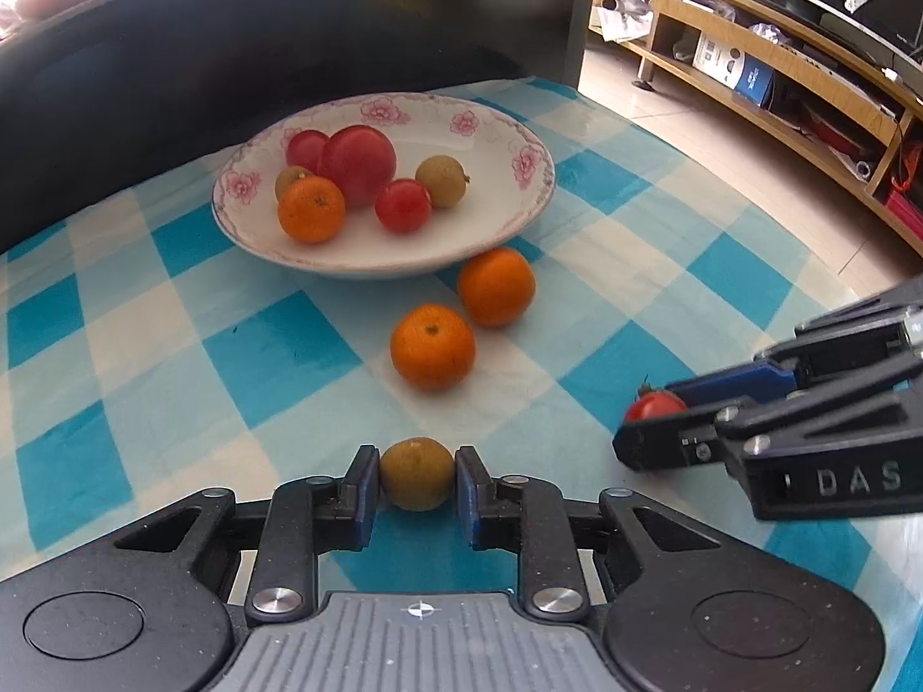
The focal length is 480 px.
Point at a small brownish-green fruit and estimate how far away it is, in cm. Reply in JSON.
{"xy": [416, 472], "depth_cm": 13.9}
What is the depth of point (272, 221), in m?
0.236
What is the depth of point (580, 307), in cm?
21.3
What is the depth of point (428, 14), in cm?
29.8
